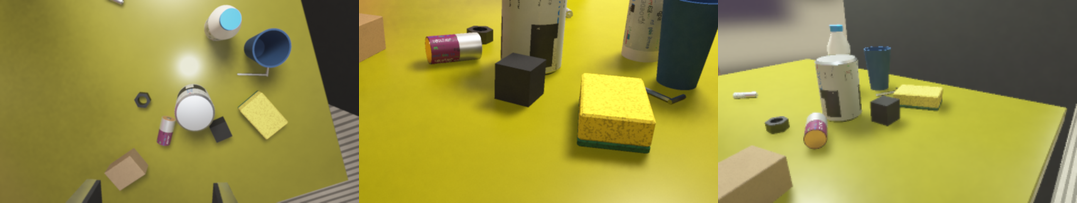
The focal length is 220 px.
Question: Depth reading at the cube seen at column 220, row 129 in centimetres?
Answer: 48

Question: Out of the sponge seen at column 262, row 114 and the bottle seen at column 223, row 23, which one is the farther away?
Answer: sponge

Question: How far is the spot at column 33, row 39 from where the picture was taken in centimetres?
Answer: 49

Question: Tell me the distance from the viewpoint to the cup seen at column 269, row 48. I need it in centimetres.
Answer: 45

